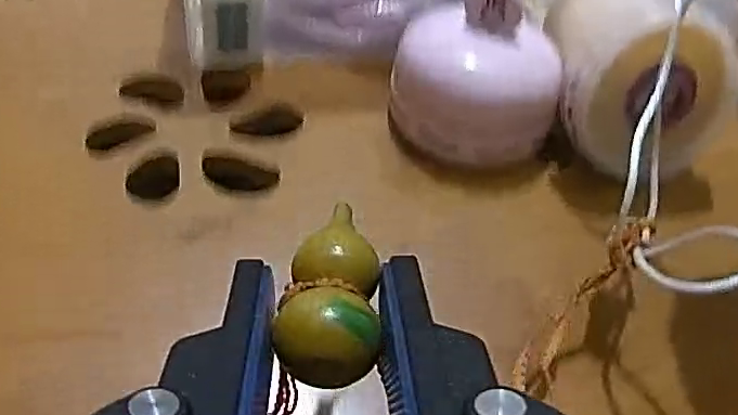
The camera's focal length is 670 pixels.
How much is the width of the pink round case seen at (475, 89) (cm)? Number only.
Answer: 5.8
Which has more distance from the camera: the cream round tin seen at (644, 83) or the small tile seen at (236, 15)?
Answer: small tile
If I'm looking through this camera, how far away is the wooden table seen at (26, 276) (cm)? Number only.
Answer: 17.9
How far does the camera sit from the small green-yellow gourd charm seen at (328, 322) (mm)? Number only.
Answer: 103
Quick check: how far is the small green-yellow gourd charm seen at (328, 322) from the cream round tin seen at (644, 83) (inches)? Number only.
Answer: 6.0
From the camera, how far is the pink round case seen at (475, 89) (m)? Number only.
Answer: 0.211
